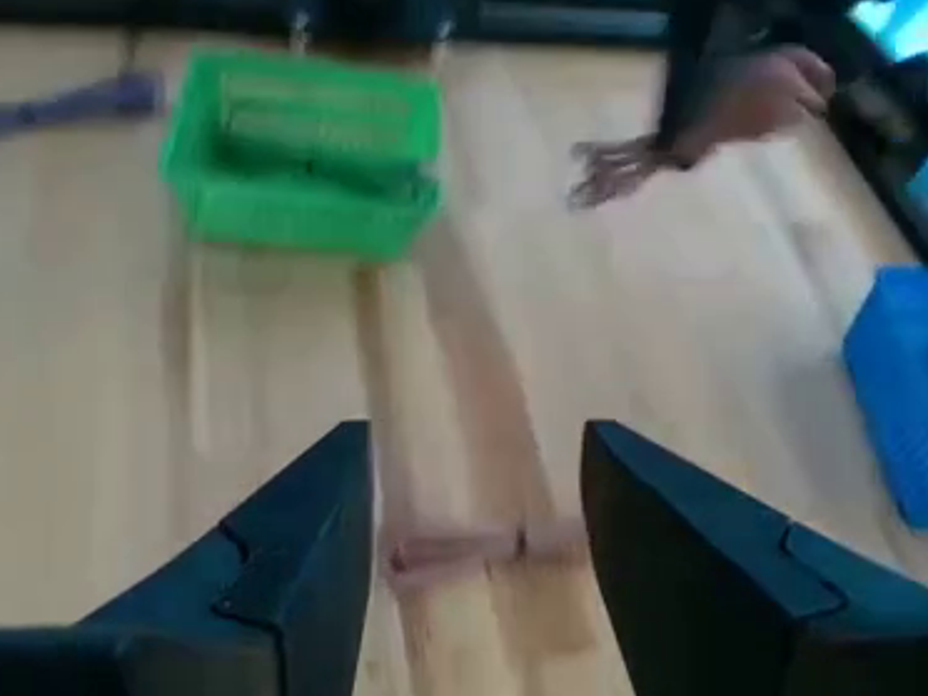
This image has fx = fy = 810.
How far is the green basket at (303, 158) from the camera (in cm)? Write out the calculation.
Physical size ≈ 14.9 cm
Edge pixels: (164, 137), (434, 170)
Size in pixels = √((434 - 164)² + (170 - 137)²) = 272 px
Distance = focal length × physical size / size in pixels = 810 × 14.9 / 272 = 44.4 cm
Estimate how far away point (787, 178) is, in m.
0.602
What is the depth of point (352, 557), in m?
0.086
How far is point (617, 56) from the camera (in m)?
0.658
